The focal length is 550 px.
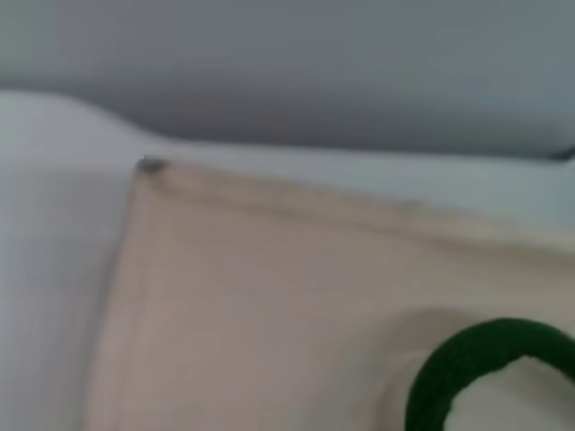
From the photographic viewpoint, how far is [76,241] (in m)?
0.293

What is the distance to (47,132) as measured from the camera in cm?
32.1

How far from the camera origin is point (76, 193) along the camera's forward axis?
0.307 metres

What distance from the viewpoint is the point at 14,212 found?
0.967ft

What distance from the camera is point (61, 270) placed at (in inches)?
11.19

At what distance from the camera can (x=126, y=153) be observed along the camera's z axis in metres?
0.327

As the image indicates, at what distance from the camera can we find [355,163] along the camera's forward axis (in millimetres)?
357

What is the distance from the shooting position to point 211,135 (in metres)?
0.406

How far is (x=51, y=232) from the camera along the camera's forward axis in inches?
11.54
